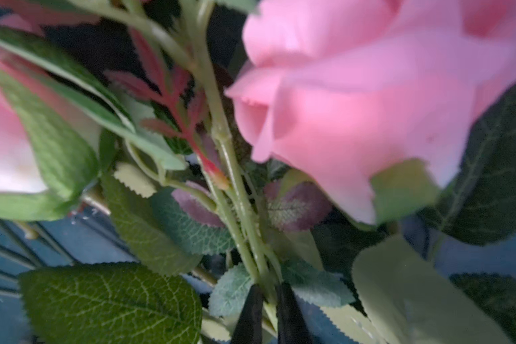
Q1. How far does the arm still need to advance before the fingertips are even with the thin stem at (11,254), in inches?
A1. 1.2

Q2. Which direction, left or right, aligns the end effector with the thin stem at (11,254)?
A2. left

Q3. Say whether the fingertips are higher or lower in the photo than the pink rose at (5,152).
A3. Lower

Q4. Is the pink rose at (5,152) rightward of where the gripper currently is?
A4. No

